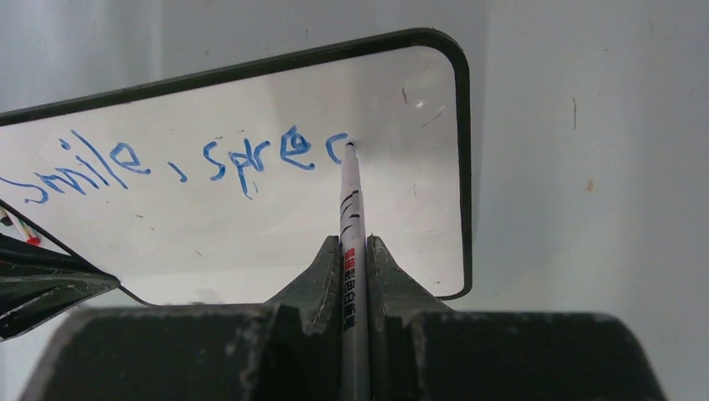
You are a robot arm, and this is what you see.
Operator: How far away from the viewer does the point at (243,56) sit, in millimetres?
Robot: Estimated at 345mm.
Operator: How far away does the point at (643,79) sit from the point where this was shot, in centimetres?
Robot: Looks like 26.8cm.
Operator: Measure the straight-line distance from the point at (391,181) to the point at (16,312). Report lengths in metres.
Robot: Estimated: 0.297m.
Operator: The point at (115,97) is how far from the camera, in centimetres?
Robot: 16.5cm, roughly.
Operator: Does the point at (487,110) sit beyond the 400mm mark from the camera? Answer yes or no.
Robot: No.
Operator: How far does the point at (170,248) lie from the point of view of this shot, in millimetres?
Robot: Around 259mm.
